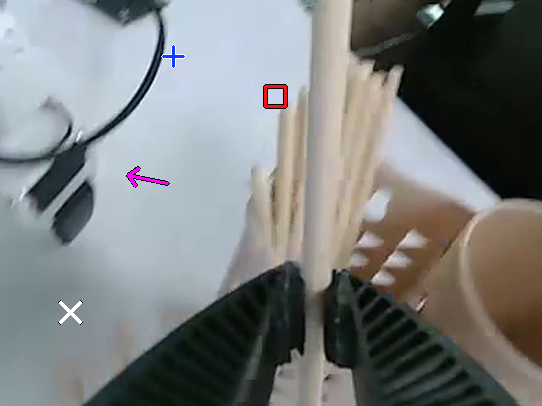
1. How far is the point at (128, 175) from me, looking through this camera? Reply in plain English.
The distance from the camera to the point at (128, 175) comes out to 42.0 centimeters.
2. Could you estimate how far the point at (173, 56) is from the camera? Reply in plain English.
The distance from the camera to the point at (173, 56) is 49.8 centimeters.
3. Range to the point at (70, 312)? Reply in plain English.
Measured from the camera, the point at (70, 312) is 35.6 centimeters away.
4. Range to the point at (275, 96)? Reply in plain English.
The point at (275, 96) lies at roughly 50.5 centimeters from the camera.
